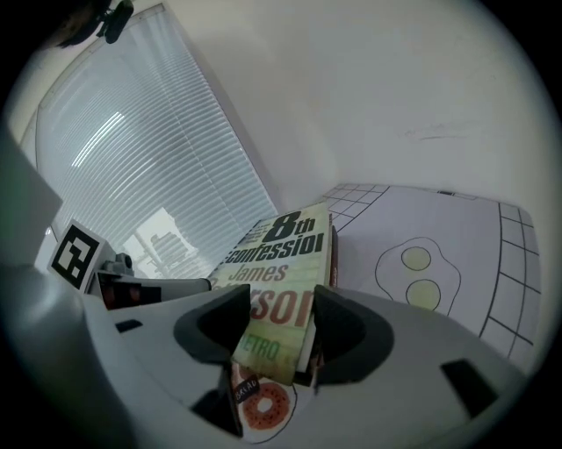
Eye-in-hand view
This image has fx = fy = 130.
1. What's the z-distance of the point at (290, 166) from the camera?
approximately 17.6 in
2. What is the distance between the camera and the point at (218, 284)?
approximately 5.3 in
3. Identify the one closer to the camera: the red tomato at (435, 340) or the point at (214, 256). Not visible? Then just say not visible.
not visible
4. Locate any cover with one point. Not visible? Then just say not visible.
(281, 241)
